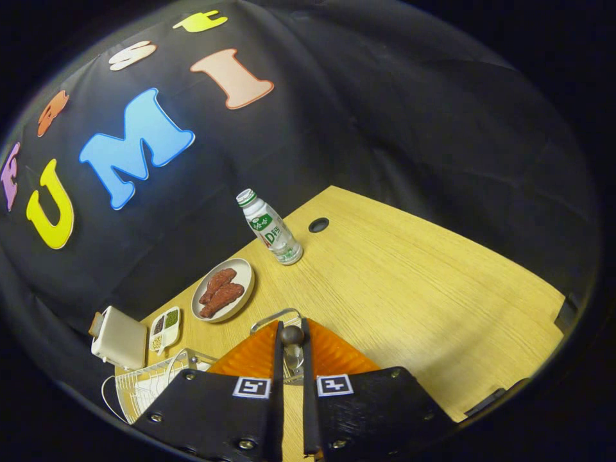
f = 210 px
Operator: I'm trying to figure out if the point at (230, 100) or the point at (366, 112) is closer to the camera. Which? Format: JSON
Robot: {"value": "point at (230, 100)"}
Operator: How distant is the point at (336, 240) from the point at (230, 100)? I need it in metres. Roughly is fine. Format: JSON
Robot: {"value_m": 0.55}
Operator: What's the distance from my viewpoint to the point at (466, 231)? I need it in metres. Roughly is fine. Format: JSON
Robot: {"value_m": 0.60}
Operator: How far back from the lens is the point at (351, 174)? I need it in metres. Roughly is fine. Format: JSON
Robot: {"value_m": 0.74}
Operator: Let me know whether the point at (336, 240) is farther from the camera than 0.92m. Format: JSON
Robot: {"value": false}
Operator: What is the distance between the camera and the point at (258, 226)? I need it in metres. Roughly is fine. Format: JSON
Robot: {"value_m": 0.39}
